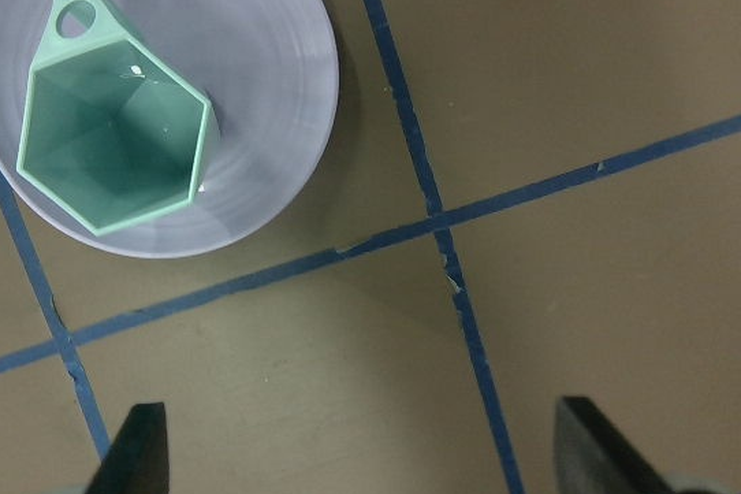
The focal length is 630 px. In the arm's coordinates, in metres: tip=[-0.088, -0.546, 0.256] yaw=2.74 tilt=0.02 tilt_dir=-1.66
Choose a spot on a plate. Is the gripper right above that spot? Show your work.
Plate: pixel (223, 3)
Where the gripper would land: (328, 237)
Gap right in the image ≈ -0.066 m
Gap up in the image ≈ 0.156 m
Image right, in the arm's axes = (cos(yaw), sin(yaw)) = (cos(2.74), sin(2.74)) = (-0.920, 0.391)
Image up, in the arm's axes = (-sin(yaw), cos(yaw)) = (-0.391, -0.920)
Move = gap right * image right + gap up * image up = -0.066 * (-0.920, 0.391) + 0.156 * (-0.391, -0.920) = (0.000, -0.169) m
Goal = tip + move = (-0.088, -0.546) + (0.000, -0.169) = (-0.088, -0.715) m
Distance to move = sqrt(0.000^2 + (-0.169)^2) = 0.169 m
Lined up (within 0.02 m)? 0.169 >= 0.02, so no
